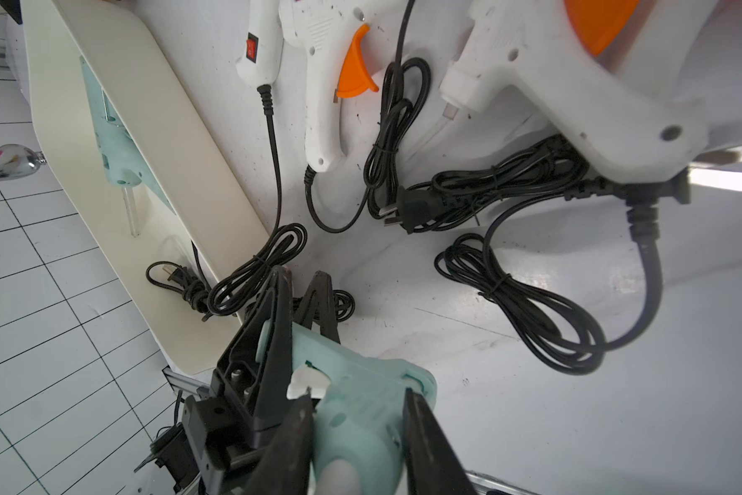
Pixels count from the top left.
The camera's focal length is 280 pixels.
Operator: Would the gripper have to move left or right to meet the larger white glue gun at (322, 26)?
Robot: Left, I think.
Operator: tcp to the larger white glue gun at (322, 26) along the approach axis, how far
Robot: About 14.5 cm along the axis.
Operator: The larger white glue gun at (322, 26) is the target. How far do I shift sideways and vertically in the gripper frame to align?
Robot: Move the gripper 2.5 cm to the left and 12.5 cm up.
